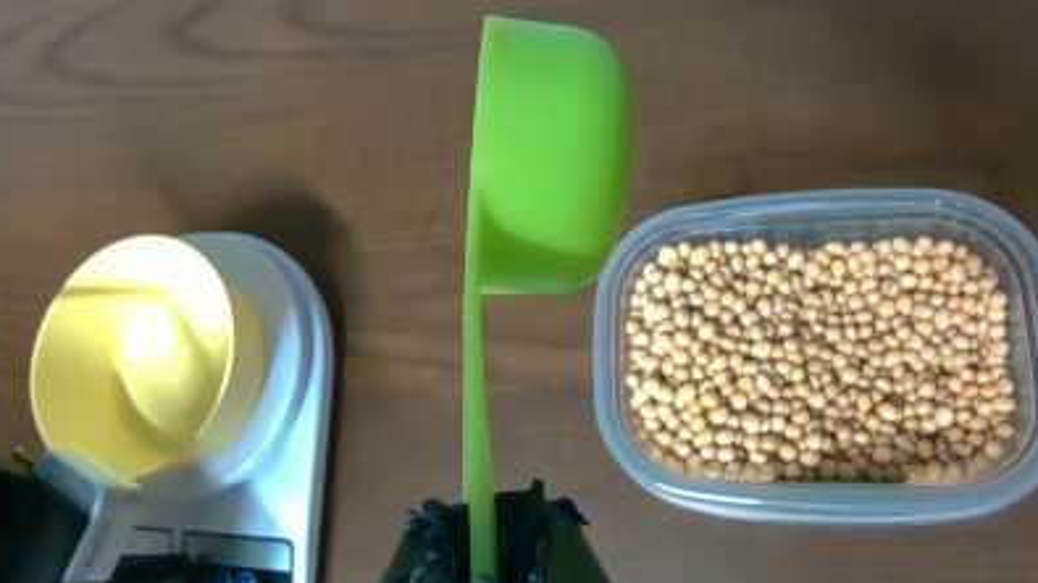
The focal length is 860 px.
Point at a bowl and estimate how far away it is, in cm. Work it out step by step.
Position in the image: (808, 219)
Edges: (834, 193), (834, 523)
Span in the image = 523 - 193 = 330 px
Real span ≈ 12.0 cm
Distance = focal length · real span / span in the image = 860 · 12.0 / 330 = 31.3 cm
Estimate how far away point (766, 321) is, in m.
0.33
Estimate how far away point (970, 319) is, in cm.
31.5
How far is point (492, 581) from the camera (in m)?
0.08
